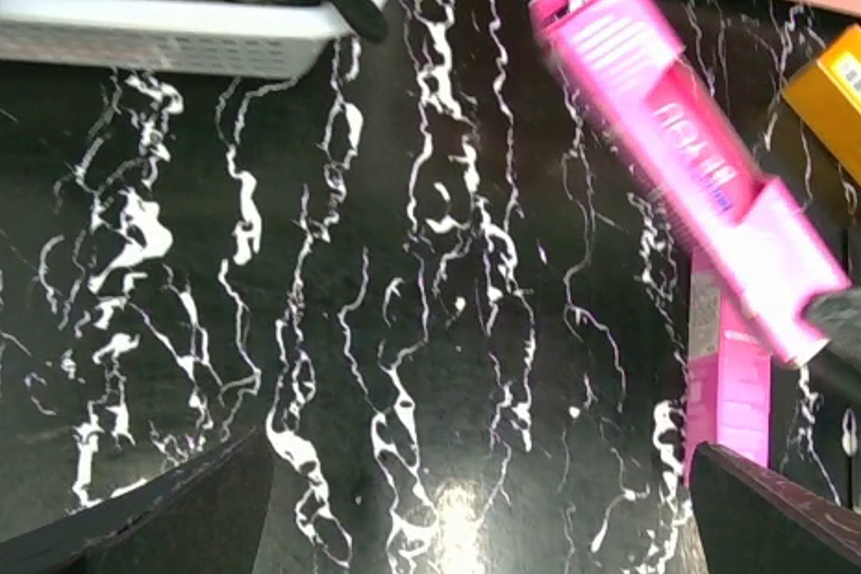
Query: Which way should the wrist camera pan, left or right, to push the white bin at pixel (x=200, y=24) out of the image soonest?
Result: right
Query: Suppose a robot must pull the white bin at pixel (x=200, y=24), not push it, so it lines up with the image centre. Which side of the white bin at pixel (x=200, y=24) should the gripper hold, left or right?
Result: right
